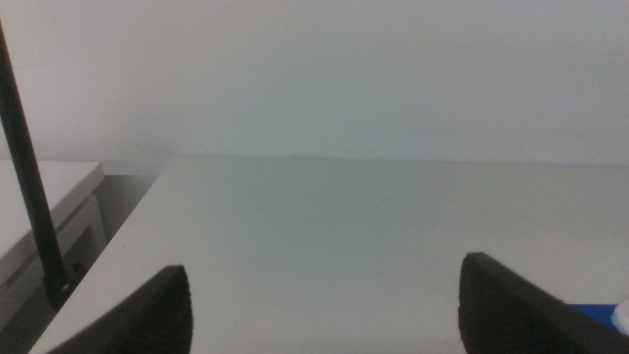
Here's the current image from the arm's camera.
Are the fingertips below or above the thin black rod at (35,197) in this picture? Below.
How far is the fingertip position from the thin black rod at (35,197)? 424 mm.
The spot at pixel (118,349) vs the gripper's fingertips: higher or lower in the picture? Lower.
